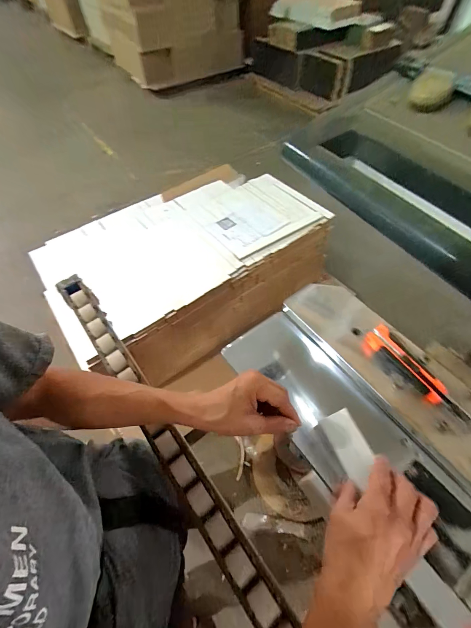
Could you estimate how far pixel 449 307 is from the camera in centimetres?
180.7

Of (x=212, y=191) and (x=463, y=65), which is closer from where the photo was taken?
(x=463, y=65)

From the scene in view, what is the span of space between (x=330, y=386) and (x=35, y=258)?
5.017 feet

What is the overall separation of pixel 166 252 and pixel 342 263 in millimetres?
1353

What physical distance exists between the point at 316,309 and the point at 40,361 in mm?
404

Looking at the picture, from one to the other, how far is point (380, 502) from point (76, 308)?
551mm

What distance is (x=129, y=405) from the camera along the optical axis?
1.213 ft

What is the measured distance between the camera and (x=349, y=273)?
2136mm

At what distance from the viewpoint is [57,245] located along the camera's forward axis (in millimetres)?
1461

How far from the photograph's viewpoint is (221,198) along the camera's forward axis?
4.141 feet

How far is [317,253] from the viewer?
4.519 ft

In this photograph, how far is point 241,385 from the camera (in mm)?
360

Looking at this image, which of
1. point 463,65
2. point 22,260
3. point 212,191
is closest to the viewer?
point 463,65

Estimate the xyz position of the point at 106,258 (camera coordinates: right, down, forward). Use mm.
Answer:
(-629, -273, 1427)

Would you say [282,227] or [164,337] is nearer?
[164,337]

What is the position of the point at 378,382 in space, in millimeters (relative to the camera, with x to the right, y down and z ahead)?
(211, 101, 433)

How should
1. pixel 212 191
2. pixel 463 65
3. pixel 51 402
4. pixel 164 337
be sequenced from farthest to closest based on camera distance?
pixel 212 191 → pixel 164 337 → pixel 51 402 → pixel 463 65

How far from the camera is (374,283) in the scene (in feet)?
6.740

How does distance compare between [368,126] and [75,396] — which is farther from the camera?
[75,396]

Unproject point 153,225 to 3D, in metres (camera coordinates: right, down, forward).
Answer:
(-0.349, -0.376, 1.238)

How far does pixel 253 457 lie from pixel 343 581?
1.013m

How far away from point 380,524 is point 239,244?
3.263ft

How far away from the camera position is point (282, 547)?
105.2cm
